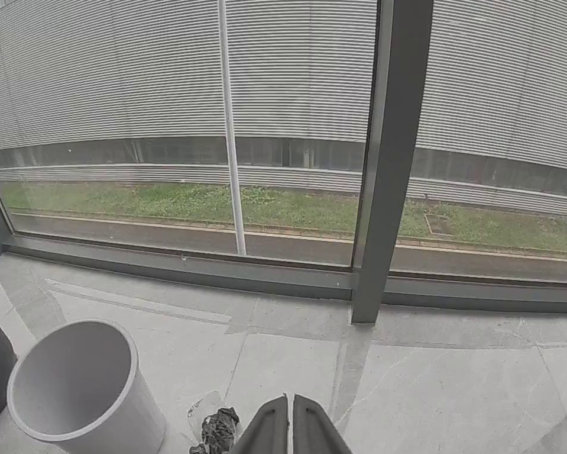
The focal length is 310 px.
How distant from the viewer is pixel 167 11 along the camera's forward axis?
603 millimetres

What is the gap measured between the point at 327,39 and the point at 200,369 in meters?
0.78

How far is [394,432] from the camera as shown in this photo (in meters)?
0.52

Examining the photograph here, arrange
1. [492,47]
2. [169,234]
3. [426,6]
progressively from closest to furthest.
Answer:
[426,6]
[492,47]
[169,234]

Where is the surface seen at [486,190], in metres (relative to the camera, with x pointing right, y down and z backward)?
(0.531, -0.099, -0.713)

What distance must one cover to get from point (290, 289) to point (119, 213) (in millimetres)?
600

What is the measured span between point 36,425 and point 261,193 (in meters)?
0.70

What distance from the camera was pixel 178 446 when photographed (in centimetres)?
50.0

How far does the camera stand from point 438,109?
63.1 cm

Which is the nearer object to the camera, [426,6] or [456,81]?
[426,6]

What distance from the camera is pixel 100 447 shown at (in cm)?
34.8

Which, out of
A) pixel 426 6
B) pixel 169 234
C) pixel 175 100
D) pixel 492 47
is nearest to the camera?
pixel 426 6

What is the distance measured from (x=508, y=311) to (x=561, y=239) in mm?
287

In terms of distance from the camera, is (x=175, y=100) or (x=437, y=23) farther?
(x=175, y=100)

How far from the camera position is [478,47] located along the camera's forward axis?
535mm

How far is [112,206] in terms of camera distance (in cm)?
92.0

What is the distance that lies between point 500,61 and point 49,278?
144.5 cm

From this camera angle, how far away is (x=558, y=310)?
28.63 inches

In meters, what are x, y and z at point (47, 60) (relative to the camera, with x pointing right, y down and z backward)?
(-0.685, -0.490, -0.693)

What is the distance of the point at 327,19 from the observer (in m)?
0.57

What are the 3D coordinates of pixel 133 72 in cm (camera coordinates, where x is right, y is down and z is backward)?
(-38.2, -39.5, -69.0)

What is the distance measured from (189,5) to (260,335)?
80.3cm

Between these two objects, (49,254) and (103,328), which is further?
(49,254)
